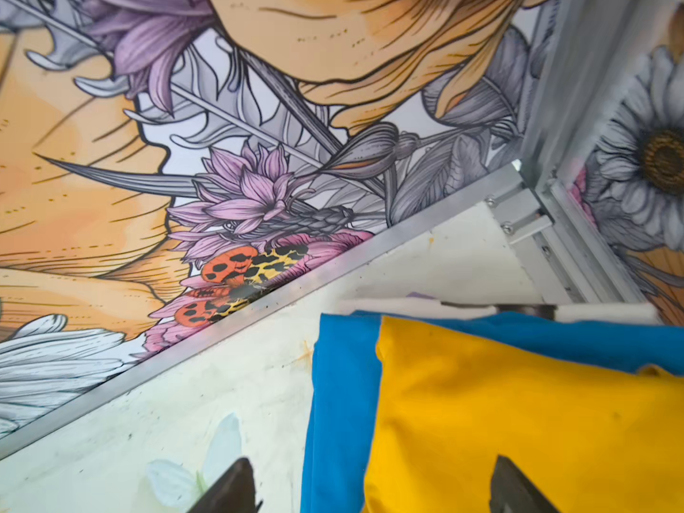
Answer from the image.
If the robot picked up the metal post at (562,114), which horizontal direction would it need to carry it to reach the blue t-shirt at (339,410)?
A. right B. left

B. left

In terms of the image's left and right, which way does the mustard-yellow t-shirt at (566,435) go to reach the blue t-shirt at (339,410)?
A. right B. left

B. left

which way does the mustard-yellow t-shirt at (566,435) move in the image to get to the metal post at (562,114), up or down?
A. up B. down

A. up

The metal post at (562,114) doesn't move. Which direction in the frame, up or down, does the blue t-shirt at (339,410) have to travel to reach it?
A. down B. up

B. up

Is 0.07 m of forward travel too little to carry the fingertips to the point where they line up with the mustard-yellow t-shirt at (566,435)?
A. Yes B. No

B. No

